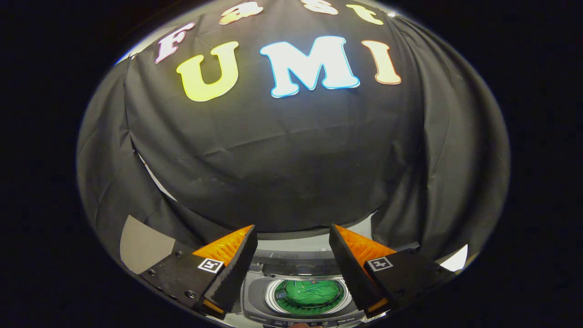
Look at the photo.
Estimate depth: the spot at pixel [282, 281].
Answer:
About 289 millimetres.
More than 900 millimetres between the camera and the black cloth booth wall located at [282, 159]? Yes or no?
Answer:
no
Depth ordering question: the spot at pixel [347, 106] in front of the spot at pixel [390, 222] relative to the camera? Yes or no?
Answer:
yes
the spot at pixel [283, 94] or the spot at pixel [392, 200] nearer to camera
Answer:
Pretty sure it's the spot at pixel [283, 94].
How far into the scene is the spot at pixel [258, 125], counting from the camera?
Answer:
About 580 millimetres.
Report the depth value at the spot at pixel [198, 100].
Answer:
About 490 millimetres.
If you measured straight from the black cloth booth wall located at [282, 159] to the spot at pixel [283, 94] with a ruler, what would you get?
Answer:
Around 322 millimetres.
